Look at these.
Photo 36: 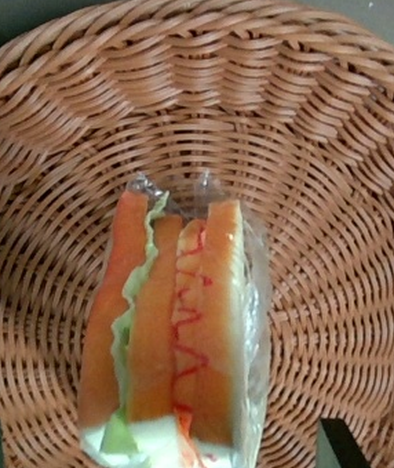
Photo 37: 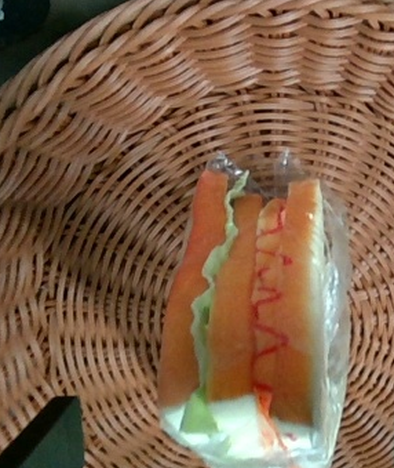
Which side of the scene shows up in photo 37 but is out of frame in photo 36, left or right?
left
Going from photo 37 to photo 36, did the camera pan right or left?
right
